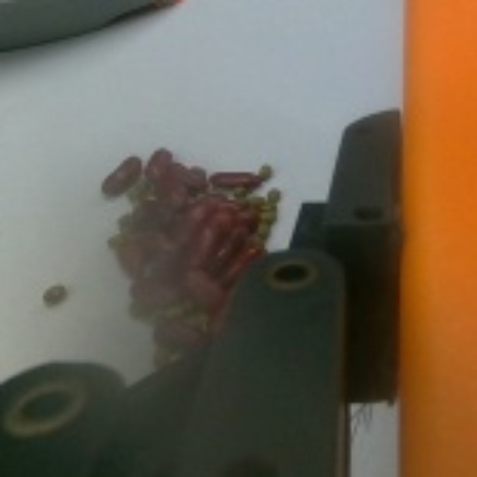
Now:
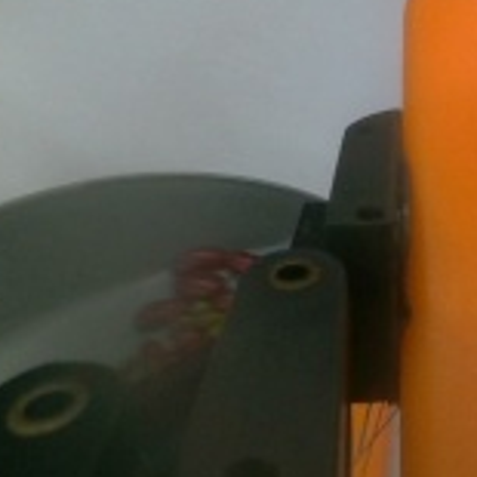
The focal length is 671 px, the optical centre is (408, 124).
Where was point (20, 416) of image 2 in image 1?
on the gripper
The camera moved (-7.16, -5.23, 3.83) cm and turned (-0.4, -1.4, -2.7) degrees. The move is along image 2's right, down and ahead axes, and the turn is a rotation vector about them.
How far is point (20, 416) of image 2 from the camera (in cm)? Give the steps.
Match in image 1: it moves with the camera, so can't triangulate
Depth by eye: about 5.6 cm
